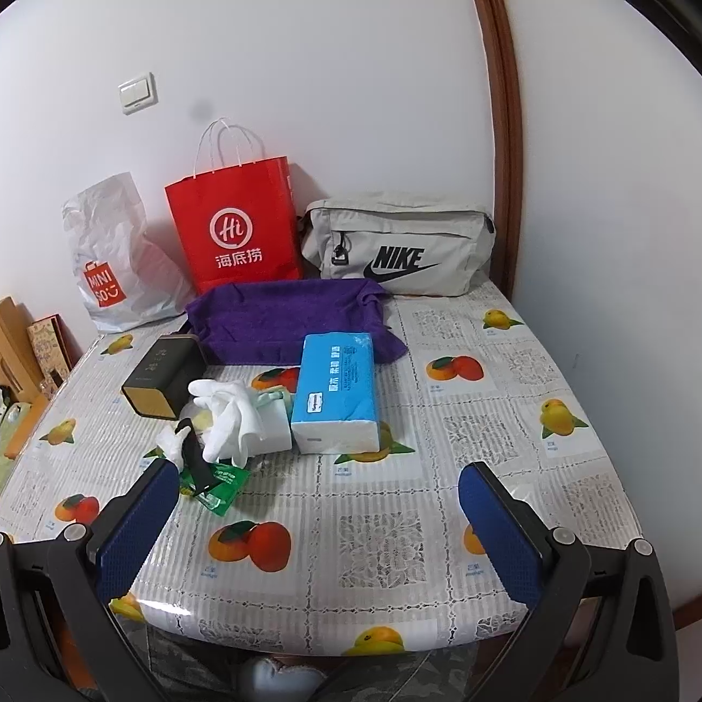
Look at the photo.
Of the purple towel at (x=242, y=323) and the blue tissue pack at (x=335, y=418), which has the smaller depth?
The blue tissue pack is nearer.
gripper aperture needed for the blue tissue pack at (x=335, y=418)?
8.5 centimetres wide.
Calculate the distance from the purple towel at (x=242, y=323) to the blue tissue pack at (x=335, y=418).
About 33.6 centimetres, straight-line.
